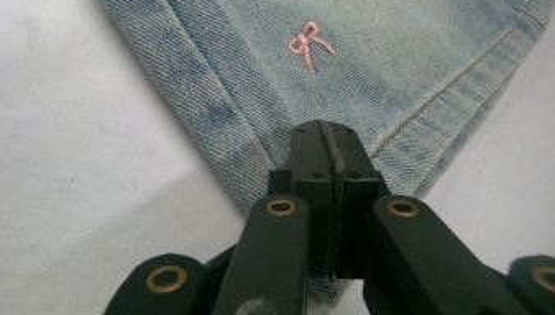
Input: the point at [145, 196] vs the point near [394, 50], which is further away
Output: point near [394, 50]
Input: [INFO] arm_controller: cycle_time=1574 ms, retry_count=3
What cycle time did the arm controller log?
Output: 1574 ms
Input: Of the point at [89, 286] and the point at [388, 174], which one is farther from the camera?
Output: point at [388, 174]
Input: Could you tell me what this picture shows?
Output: A black robotic gripper with brass-coloured rings at its joints is over a piece of light blue cloth with a small pink bow on it, lying on a white surface.
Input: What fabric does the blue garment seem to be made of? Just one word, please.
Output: Denim
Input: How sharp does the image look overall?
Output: Slightly soft and grainy
